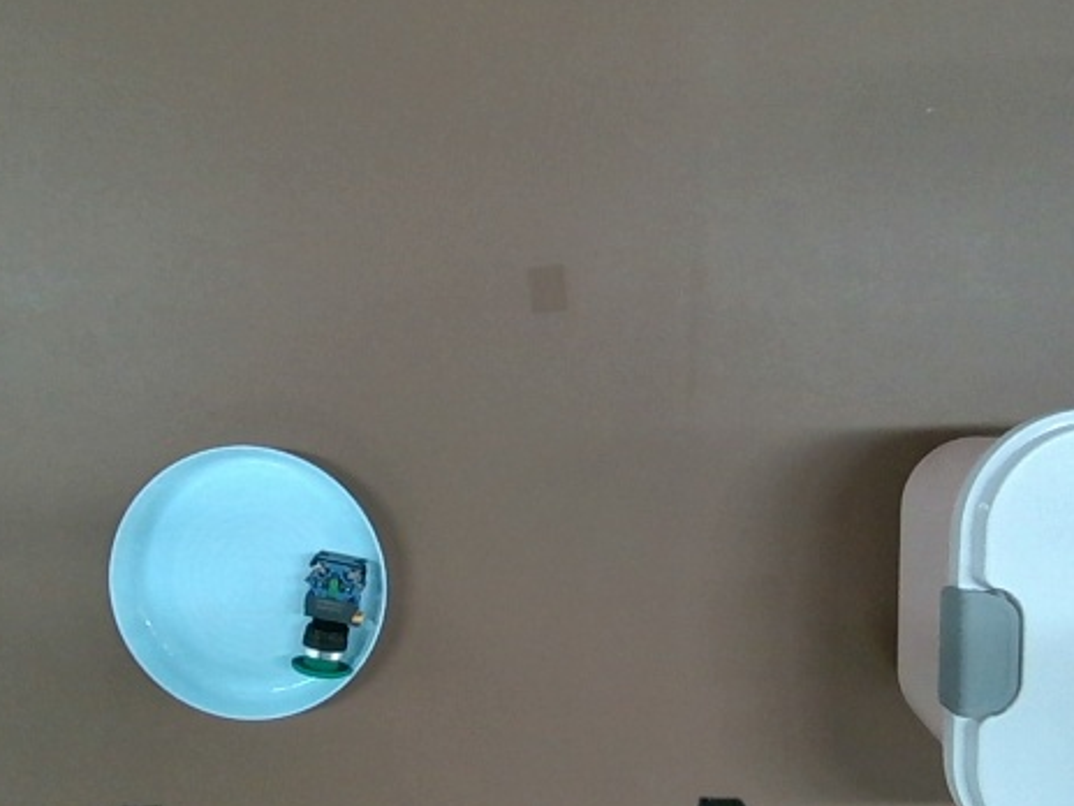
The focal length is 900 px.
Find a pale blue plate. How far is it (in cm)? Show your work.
Position in the image: (197, 607)
Edge pixels: (109, 582), (387, 582)
Apparent size = 387 − 109 = 278 px
Real size ≈ 18.5 cm
Distance from the camera = focal length × real size / apparent size = 900 × 18.5 / 278 = 59.9 cm
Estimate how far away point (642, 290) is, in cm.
57.9
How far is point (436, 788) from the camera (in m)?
0.620
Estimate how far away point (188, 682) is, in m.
0.605
